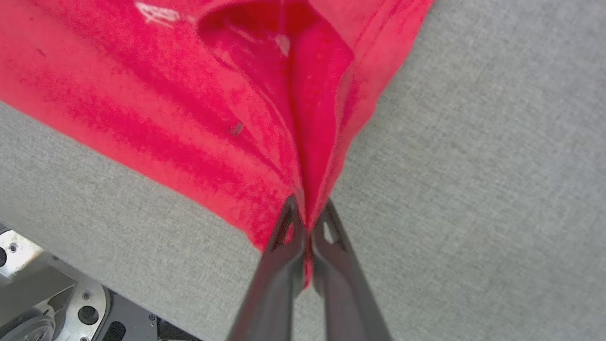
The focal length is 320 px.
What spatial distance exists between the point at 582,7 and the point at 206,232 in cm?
20.4

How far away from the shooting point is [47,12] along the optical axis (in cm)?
15.0

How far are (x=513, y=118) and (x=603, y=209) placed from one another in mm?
64

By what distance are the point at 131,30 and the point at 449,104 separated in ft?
0.497

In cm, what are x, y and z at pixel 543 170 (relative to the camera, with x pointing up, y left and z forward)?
(0.0, -11.1, 14.3)

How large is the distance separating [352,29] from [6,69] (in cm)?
17.4

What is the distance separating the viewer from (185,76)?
15.0 cm

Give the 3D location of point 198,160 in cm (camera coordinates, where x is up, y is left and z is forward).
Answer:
(0.5, 5.0, 15.1)

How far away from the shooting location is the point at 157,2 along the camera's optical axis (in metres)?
0.145

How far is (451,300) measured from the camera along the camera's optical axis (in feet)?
0.506

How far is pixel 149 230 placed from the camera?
16.2 cm

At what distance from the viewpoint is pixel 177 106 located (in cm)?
14.9

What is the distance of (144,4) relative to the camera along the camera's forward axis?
0.480ft

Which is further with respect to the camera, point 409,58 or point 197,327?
point 197,327

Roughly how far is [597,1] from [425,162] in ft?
0.341

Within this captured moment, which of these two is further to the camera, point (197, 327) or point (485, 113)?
point (197, 327)

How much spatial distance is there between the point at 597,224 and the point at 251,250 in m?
0.169

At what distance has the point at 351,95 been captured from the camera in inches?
5.41

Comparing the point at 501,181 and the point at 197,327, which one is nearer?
the point at 501,181

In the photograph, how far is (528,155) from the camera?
14.2 centimetres

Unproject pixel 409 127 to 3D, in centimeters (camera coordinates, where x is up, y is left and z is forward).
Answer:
(2.0, -4.8, 14.4)
